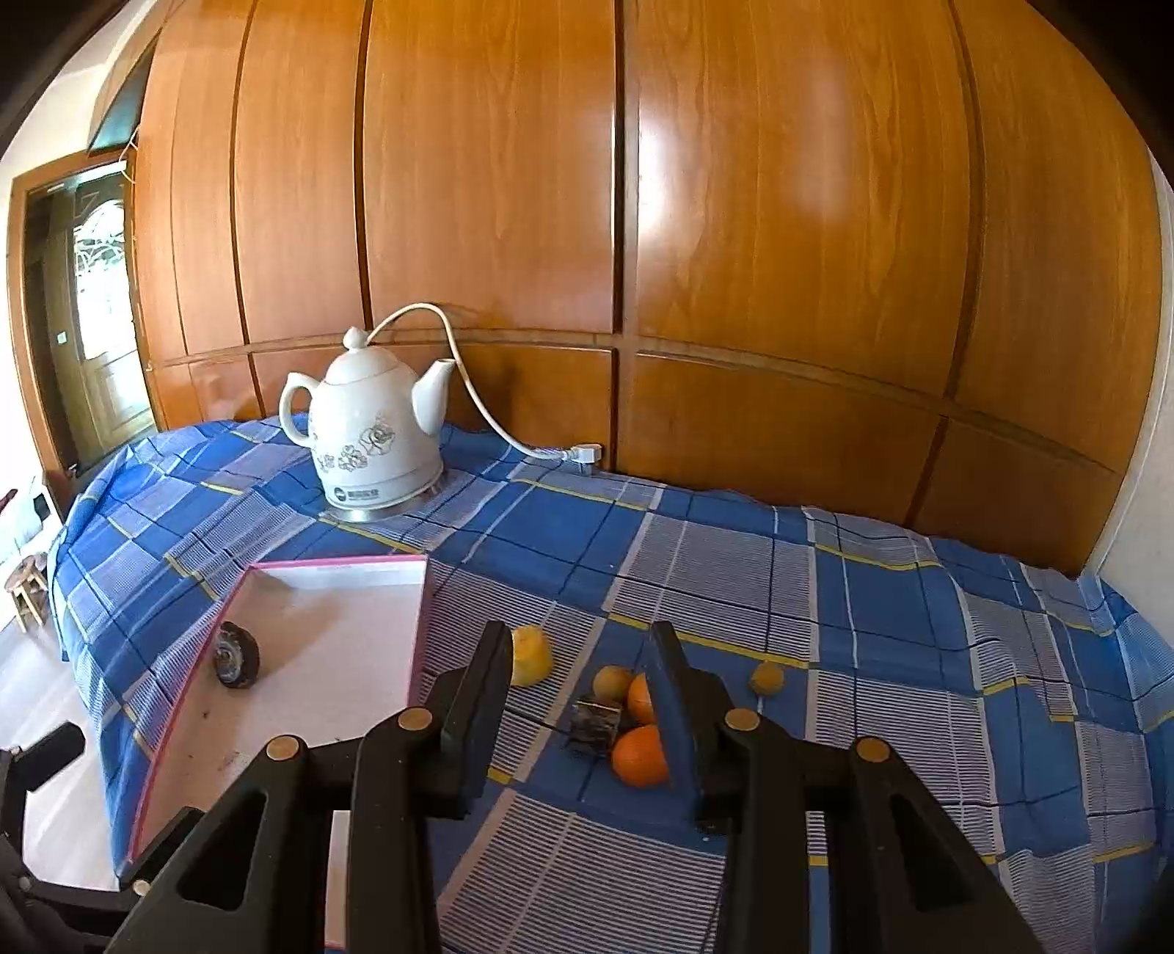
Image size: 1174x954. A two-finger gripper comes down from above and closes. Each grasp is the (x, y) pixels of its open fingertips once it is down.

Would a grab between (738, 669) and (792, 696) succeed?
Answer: Yes

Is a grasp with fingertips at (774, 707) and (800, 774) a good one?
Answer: No

